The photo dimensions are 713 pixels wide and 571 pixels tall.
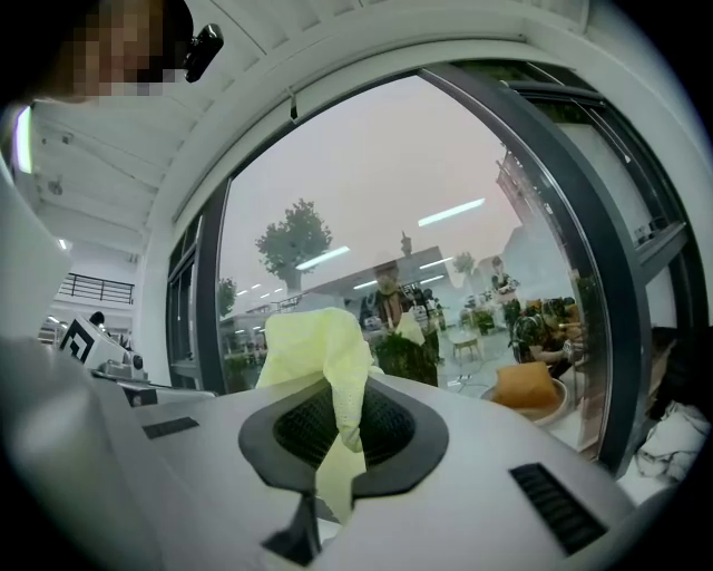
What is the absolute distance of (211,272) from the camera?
84.5cm

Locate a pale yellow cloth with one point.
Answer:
[316, 345]
